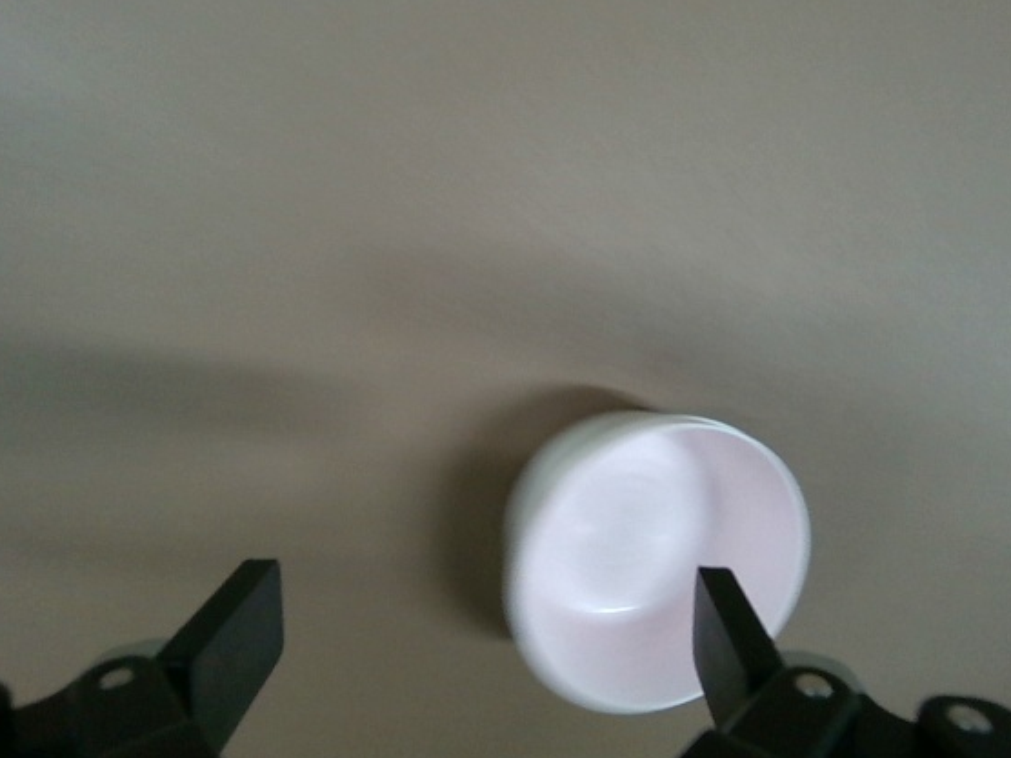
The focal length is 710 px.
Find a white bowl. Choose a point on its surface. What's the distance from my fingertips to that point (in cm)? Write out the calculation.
Where the fingertips would meet: at (488, 606), depth: about 16.4 cm
White bowl: at (639, 497), depth: about 29.1 cm
Ahead = object depth - fingertip depth = 29.1 - 16.4 = 12.7 cm
Right of the fingertips: about 5.4 cm
Down from the fingertips: about 0.2 cm
Total distance = sqrt(ahead^2 + right^2 + down^2) = sqrt(12.7^2 + 5.4^2 + 0.2^2) = 13.8 cm
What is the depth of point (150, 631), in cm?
26.2
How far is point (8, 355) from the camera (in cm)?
23.3
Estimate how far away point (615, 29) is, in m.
0.269
